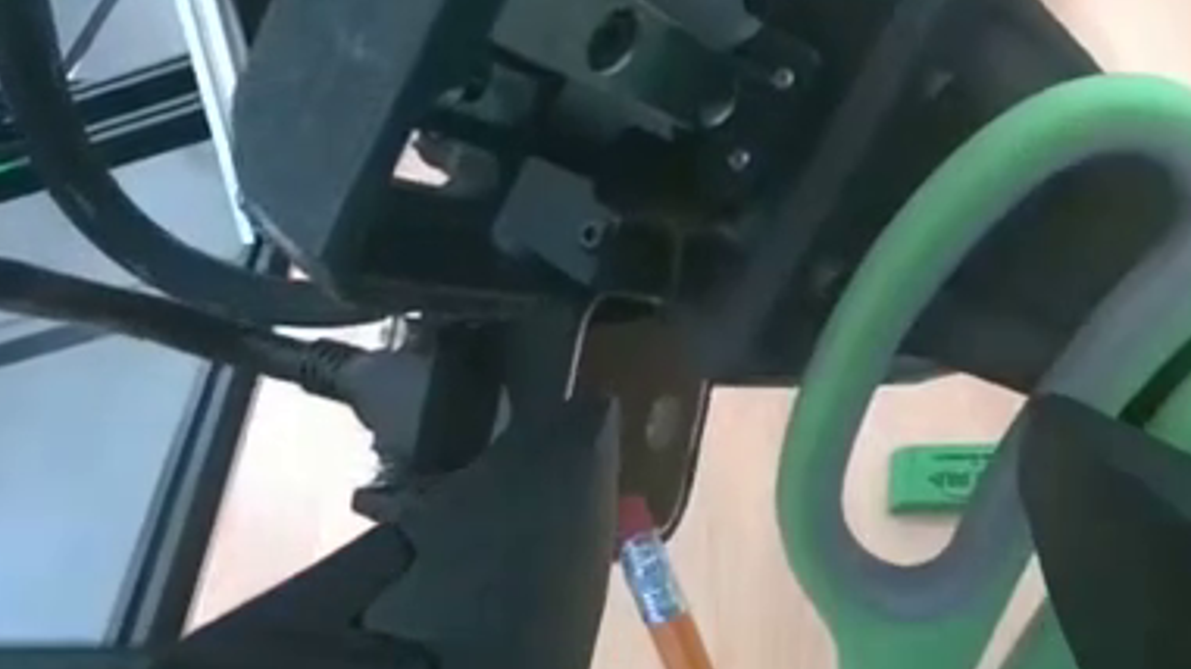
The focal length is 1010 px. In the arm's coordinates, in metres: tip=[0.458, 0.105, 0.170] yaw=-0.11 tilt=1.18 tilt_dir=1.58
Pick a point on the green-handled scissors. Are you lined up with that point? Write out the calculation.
Green-handled scissors: pixel (908, 614)
Where the gripper would land if it went straight down: (850, 471)
Error right in the image: about 0.002 m
Error up in the image: about -0.006 m
Image right, in the arm's axes = (cos(yaw), sin(yaw)) = (cos(-0.11), sin(-0.11)) = (0.994, -0.110)
Image up, in the arm's axes = (-sin(yaw), cos(yaw)) = (0.110, 0.994)
Move = error right * image right + error up * image up = 0.002 * (0.994, -0.110) + (-0.006) * (0.110, 0.994) = (0.001, -0.006) m
New position = tip + move = (0.458, 0.105) + (0.001, -0.006) = (0.459, 0.099) m
Length of the move = sqrt(0.001^2 + (-0.006)^2) = 0.006 m
Lined up (within 0.02 m)? 0.006 < 0.02, so yes
